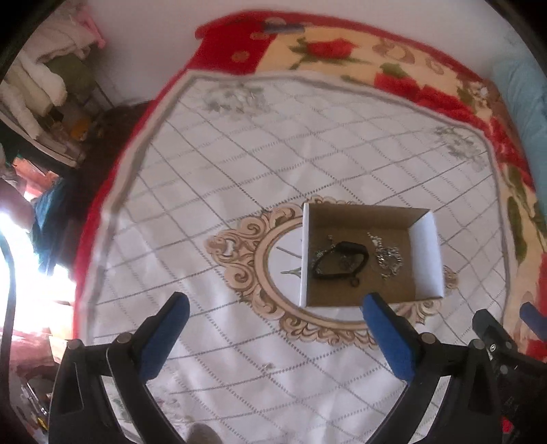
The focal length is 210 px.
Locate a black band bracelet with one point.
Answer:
[342, 261]

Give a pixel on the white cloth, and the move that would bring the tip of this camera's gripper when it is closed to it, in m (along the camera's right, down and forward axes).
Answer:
(274,154), offset (-0.002, -0.168, 0.210)

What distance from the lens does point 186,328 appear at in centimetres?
26.0

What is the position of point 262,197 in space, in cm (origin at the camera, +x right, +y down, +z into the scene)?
(-2.0, -5.3, 31.8)

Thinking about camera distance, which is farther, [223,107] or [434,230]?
[223,107]

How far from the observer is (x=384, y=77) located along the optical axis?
0.391 m

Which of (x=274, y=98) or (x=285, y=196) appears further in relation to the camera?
(x=274, y=98)

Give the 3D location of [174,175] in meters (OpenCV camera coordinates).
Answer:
(-0.179, -0.101, 0.331)

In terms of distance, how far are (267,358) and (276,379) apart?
0.110 ft

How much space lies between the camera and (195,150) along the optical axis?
345mm

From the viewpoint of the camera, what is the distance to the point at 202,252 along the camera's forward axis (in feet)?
0.963

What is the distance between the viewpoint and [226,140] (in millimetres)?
351

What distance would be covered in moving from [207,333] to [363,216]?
0.874 feet

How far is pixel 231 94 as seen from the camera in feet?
1.255

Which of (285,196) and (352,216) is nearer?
(352,216)

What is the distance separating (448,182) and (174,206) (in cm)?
50.9

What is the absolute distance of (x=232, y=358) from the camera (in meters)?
0.246

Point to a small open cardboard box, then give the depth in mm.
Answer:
(424,253), 243 mm

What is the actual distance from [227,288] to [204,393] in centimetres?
17.0

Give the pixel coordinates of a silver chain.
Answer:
[388,258]

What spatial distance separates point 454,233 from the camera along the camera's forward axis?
0.270m
